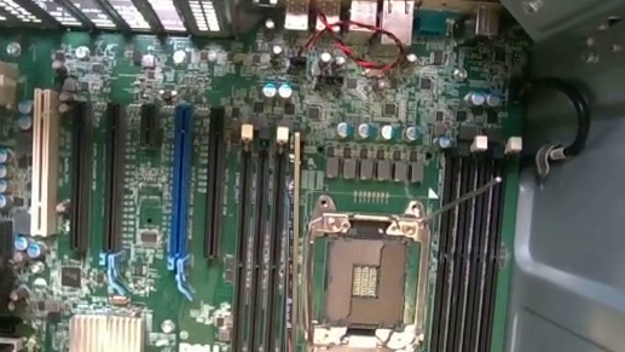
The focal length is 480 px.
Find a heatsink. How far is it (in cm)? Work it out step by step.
Position in the image: (105, 341)
Endpoints: (69, 351), (142, 351)
Size in pixels = 142 - 69 = 73 px
Actual size ~ 4.3 cm
Depth = focal length * actual size / size in pixels = 480 * 4.3 / 73 = 28.3 cm
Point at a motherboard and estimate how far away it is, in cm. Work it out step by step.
Position in the image: (229, 208)
Endpoints: (15, 255), (512, 229)
Size in pixels = sqrt((512 - 15)**2 + (255 - 229)**2) = 498 px
Actual size ~ 30.5 cm
Depth = focal length * actual size / size in pixels = 480 * 30.5 / 498 = 29.4 cm
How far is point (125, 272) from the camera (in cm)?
29.6
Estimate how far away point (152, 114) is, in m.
0.284
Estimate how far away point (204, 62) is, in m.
0.288
